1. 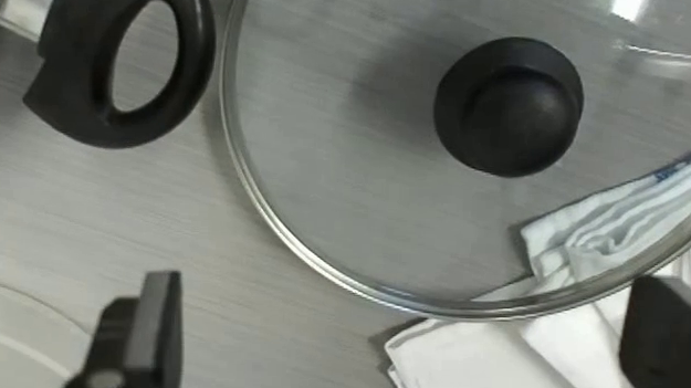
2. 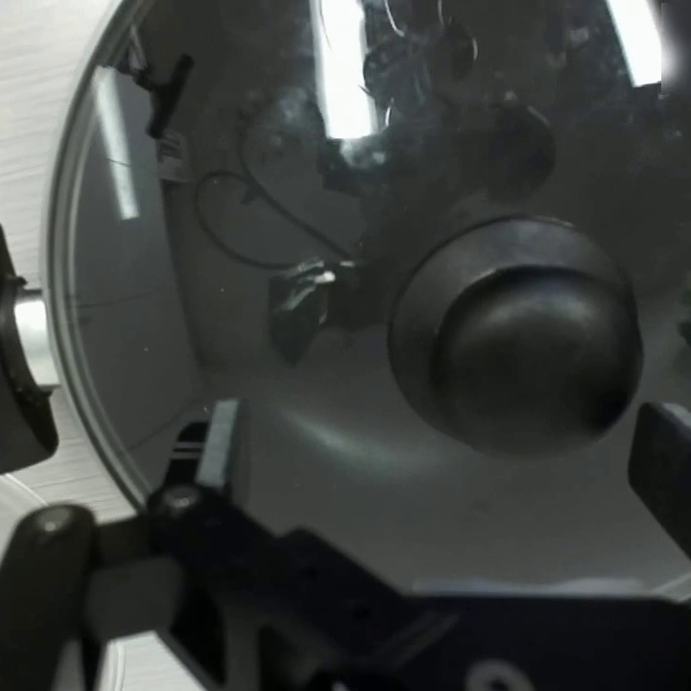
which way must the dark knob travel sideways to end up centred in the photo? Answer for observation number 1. Left
